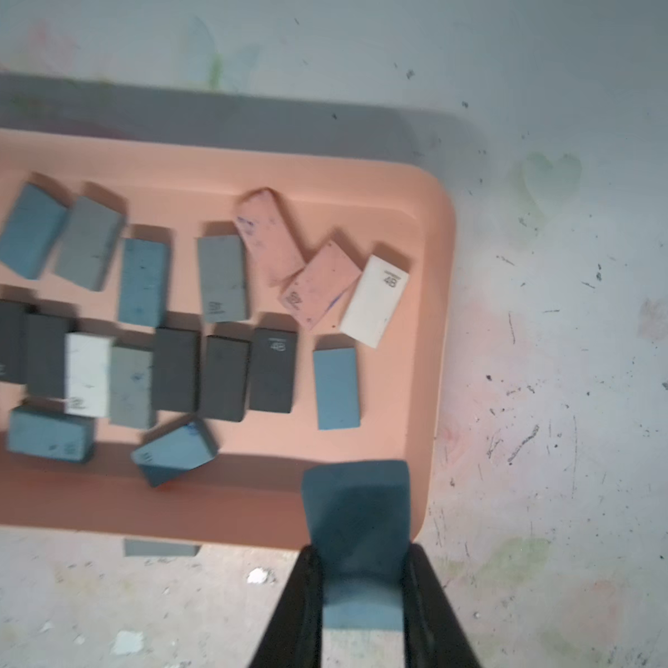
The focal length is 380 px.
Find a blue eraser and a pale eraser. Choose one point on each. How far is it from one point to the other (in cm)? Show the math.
Blue eraser: at (34, 224), depth ≈ 21.6 cm
Pale eraser: at (379, 288), depth ≈ 21.7 cm
Offset in the image plane ≈ 20.2 cm
Depth offset = 21.7 - 21.6 = 0.1 cm
Straight-line distance = sqrt(offset in the image plane^2 + depth offset^2) = sqrt(20.2^2 + 0.1^2) = 20.2 cm
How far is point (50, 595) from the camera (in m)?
0.252
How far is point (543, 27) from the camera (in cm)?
21.3
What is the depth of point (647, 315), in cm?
22.9
